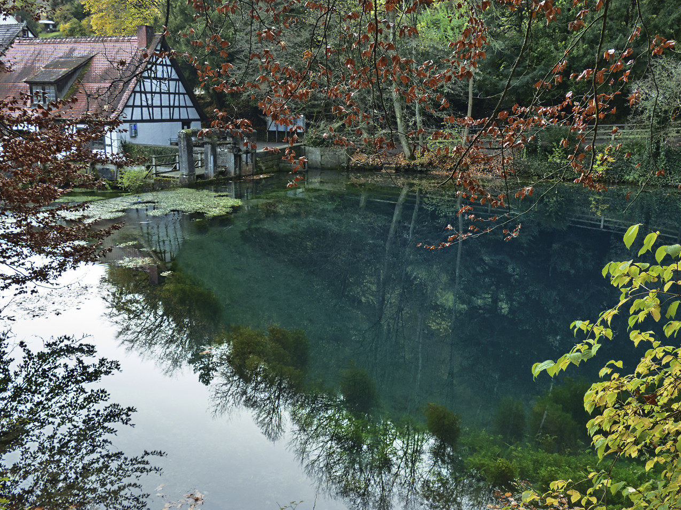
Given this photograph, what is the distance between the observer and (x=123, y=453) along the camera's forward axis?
21.1ft

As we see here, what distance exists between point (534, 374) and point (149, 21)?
39.4 m

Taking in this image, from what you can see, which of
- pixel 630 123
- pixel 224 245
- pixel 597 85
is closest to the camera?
pixel 597 85

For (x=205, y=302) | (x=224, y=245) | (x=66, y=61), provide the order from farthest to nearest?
1. (x=66, y=61)
2. (x=224, y=245)
3. (x=205, y=302)

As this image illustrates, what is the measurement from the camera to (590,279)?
13146 mm

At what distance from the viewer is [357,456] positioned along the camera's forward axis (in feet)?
22.0

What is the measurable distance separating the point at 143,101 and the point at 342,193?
36.7 ft

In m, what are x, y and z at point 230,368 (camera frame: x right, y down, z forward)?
(-1.81, 1.88, 8.69)

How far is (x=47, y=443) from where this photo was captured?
6327 millimetres

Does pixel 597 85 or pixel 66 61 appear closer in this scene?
pixel 597 85

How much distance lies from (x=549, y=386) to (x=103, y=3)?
38.8 meters

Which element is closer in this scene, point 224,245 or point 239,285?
point 239,285

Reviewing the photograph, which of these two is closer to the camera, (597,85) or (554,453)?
(597,85)

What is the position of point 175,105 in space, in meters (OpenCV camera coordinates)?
(-8.49, -7.72, 27.28)

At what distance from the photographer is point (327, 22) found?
3.56 m

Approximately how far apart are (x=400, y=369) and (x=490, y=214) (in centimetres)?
1159

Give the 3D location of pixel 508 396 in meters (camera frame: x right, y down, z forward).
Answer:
(2.64, 2.23, 8.20)

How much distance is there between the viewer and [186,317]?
10390 mm

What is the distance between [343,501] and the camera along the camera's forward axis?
5.96m

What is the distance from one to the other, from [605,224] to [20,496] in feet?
59.3

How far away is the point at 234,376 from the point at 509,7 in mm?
6438

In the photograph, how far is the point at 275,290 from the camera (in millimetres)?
11983

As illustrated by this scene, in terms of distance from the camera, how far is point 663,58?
2272 centimetres
